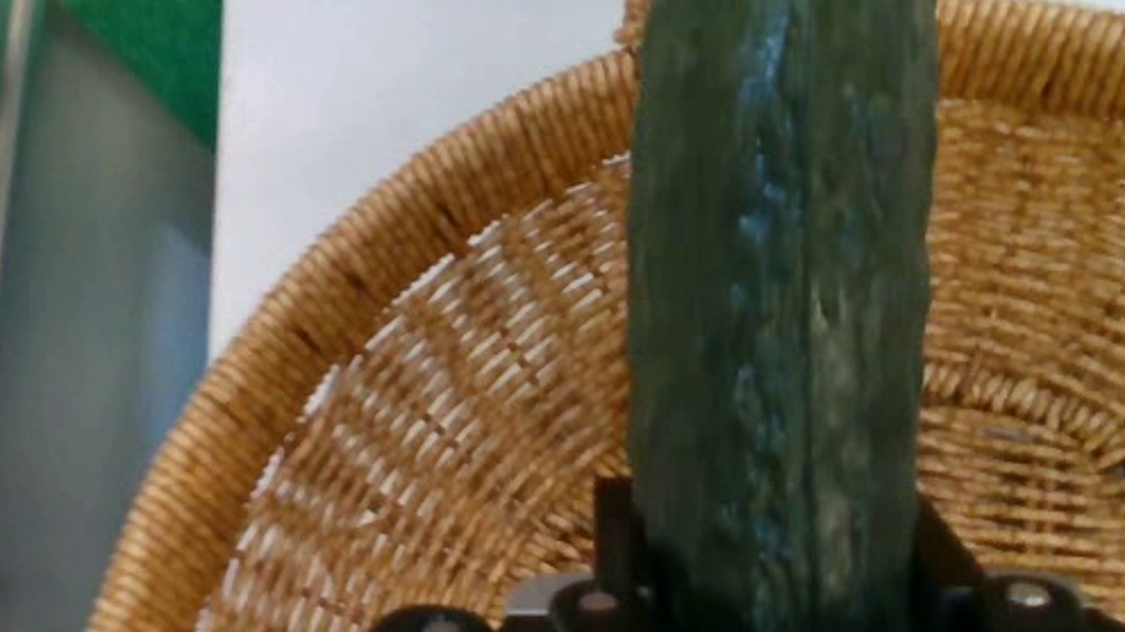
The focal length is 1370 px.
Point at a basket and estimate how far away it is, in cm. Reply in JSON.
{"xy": [419, 398], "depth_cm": 29.0}
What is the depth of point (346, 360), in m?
0.276
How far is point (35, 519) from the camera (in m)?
0.581
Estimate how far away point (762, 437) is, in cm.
14.3
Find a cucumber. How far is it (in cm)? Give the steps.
Position in the image: (787, 51)
Edges: (631, 265), (929, 272)
Span in the image = √((929 − 631)² + (272 − 265)²) = 298 px
Physical span ≈ 3.2 cm
Depth = focal length × physical span ÷ span in the image = 1370 × 3.2 ÷ 298 = 14.7 cm
